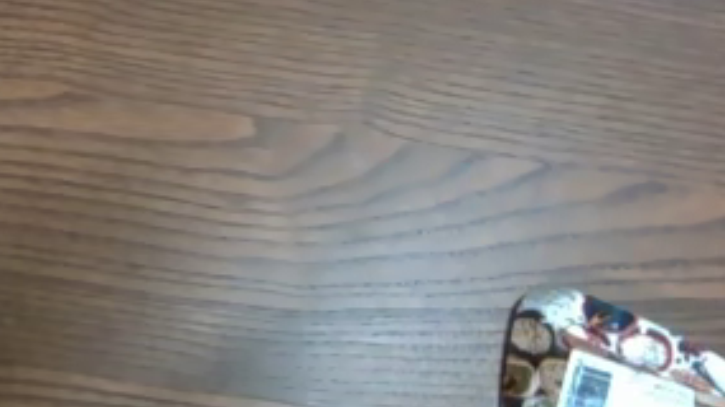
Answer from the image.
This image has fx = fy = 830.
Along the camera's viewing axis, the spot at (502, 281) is 37.8 centimeters out.
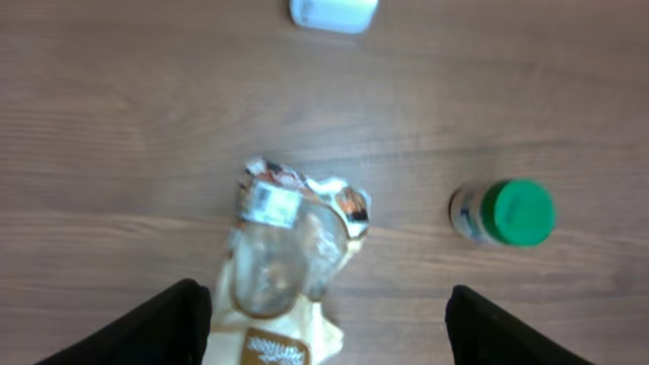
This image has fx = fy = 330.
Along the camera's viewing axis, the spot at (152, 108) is 35.1 centimeters out.
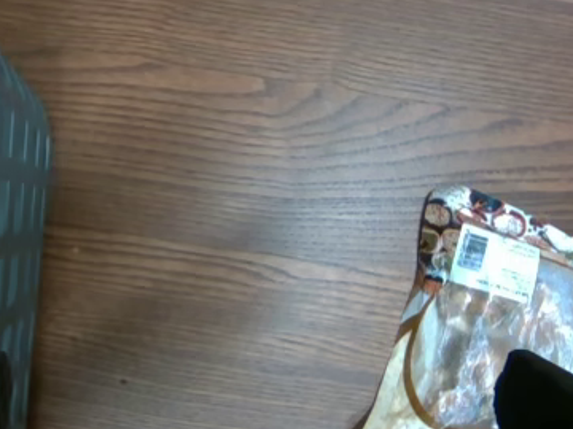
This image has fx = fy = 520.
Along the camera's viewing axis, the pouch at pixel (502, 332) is 33.7 centimeters out.
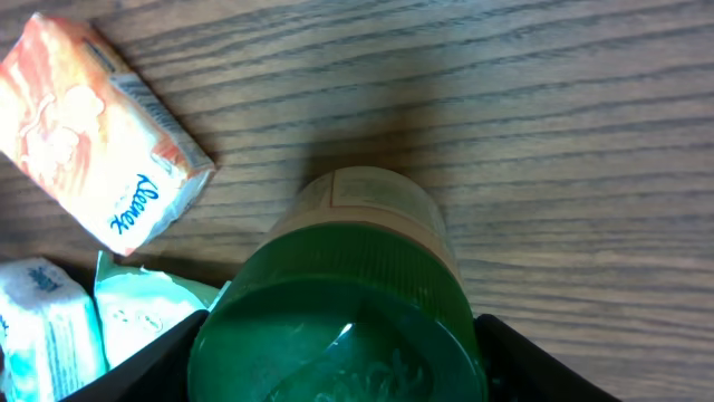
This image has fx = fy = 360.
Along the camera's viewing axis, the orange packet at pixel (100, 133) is 12.2 centimeters out.
